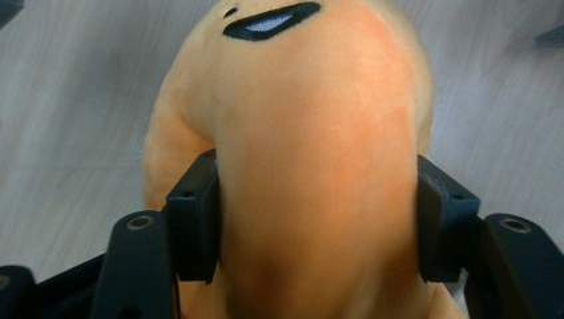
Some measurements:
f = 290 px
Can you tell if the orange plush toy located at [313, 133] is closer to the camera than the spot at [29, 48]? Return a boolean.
True
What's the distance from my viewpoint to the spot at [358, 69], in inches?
2.7 inches or so.
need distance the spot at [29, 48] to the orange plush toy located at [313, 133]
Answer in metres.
About 0.230 metres, straight-line.
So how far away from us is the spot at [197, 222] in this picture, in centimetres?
The spot at [197, 222] sits about 7.1 centimetres away.
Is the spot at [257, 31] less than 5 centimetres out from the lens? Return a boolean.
False
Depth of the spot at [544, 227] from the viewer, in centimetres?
Maybe 16.9 centimetres.
